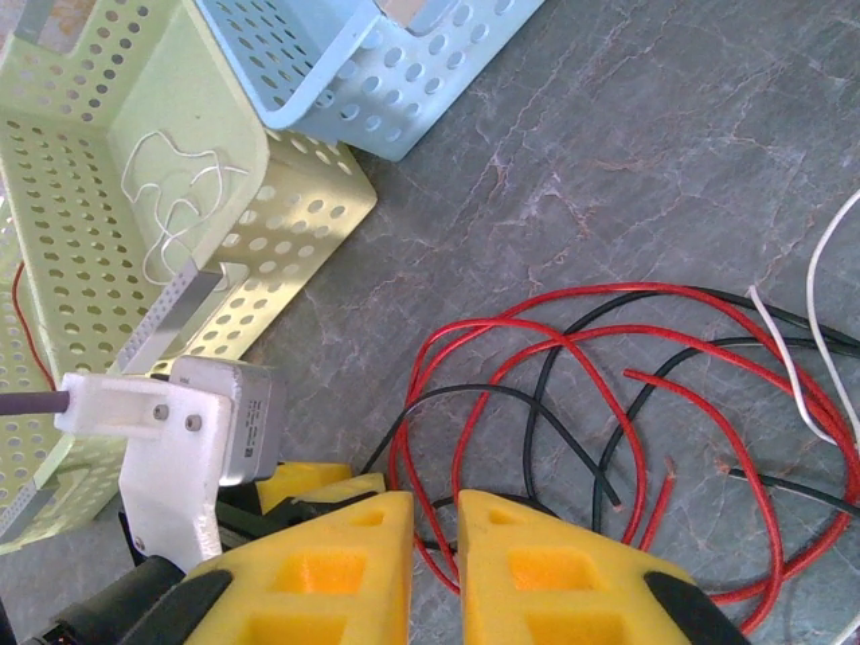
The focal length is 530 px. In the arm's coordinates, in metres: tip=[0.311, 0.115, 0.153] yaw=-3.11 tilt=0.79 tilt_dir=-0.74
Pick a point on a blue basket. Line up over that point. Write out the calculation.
Blue basket: at (329, 70)
Where the gripper would land: (641, 428)
Error right in the picture ≈ -0.084 m
Error up in the picture ≈ 0.133 m
Picture right, in the arm's axes = (cos(yaw), sin(yaw)) = (cos(-3.11), sin(-3.11)) = (-1.000, -0.032)
Picture up, in the arm's axes = (-sin(yaw), cos(yaw)) = (0.032, -1.000)
Move = error right × picture right + error up × picture up = -0.084 × (-1.000, -0.032) + 0.133 × (0.032, -1.000) = (0.088, -0.130) m
New position = tip + move = (0.311, 0.115) + (0.088, -0.130) = (0.399, -0.015) m
Distance to move = √(0.088² + (-0.130)²) = 0.157 m
Lined up already (within 0.02 m)? 0.157 ≥ 0.02, so no
